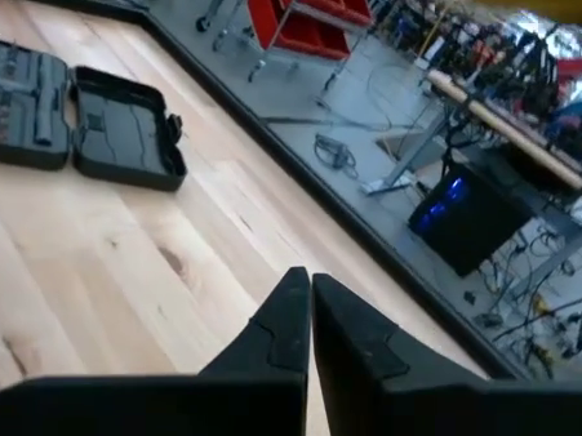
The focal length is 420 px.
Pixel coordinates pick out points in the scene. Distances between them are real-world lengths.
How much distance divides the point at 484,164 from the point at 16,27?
2.45 metres

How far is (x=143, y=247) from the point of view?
30.0 cm

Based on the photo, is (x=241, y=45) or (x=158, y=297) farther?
(x=241, y=45)

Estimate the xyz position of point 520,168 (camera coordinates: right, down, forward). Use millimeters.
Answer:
(1282, -278, 2391)

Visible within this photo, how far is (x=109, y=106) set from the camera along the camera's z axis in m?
0.40

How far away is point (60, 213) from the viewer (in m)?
0.28

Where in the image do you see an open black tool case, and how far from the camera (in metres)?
(50, 105), 0.329 metres

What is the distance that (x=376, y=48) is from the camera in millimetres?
5252

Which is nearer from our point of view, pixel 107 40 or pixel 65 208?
pixel 65 208

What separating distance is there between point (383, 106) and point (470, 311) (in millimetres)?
2862

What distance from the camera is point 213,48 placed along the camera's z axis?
125.63 inches

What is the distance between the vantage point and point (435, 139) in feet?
9.11

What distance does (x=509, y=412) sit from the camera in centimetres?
3.7

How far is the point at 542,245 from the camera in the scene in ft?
8.13

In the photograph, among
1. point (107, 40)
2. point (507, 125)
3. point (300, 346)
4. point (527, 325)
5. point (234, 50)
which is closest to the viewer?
point (300, 346)

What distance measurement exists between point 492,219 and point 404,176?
0.98 m

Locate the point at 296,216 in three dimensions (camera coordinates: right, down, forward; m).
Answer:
(0.005, -0.002, 0.442)

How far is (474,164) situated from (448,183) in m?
0.17
